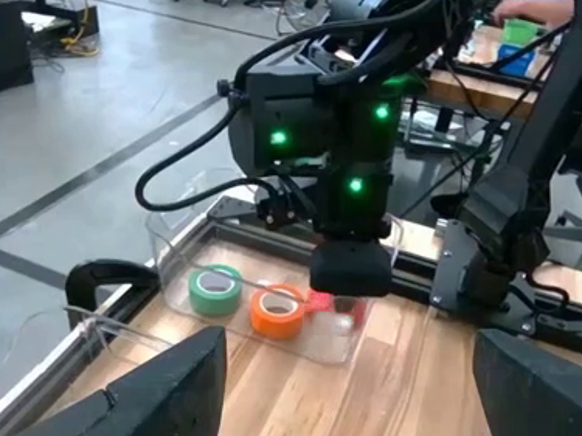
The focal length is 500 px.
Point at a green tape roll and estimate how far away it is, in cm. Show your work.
Pixel: (216, 290)
Endpoints: (190, 290), (241, 290)
Size in pixels = 241 - 190 = 51 px
Real size ≈ 5.8 cm
Depth = focal length · real size / size in pixels = 500 · 5.8 / 51 = 56.9 cm
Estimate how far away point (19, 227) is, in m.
2.109
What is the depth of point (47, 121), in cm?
294.0
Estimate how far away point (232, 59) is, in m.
4.244
